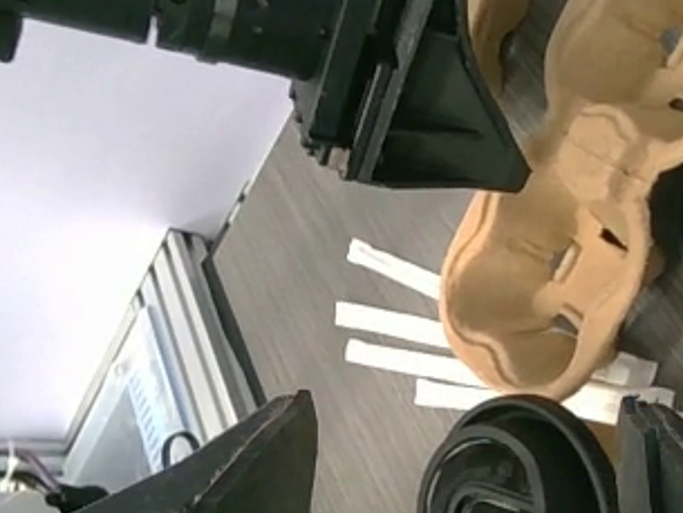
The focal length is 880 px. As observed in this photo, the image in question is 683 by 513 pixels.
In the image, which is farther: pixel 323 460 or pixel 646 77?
pixel 323 460

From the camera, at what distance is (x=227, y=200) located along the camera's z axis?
78.3cm

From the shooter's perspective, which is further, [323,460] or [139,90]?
[139,90]

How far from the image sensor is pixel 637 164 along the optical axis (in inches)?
12.88

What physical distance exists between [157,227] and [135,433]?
6.99 inches

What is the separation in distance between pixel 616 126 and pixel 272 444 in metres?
0.255

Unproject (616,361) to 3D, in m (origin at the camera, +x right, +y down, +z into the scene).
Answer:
(0.119, 0.046, 0.367)

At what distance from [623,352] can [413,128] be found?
133mm

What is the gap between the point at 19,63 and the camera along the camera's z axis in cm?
64.8

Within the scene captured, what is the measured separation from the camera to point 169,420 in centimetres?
72.9

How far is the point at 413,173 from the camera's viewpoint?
13.65 inches

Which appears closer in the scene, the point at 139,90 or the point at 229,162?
the point at 139,90

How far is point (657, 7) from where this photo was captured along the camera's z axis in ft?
1.177

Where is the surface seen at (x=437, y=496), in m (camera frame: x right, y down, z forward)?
(0.034, 0.084, 0.302)

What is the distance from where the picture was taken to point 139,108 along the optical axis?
0.699 meters

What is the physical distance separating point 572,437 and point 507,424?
0.079 feet

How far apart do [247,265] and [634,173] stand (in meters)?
0.384

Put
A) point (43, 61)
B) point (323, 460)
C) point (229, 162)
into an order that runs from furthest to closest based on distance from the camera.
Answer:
point (229, 162) > point (43, 61) > point (323, 460)

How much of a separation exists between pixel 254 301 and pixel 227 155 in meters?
0.158

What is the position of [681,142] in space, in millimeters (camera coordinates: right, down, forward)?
(123, -42, 306)

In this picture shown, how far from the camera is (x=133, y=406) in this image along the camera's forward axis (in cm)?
78.8

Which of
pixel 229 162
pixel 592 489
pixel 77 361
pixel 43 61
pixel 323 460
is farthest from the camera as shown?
pixel 77 361

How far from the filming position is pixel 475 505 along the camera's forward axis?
0.289 meters
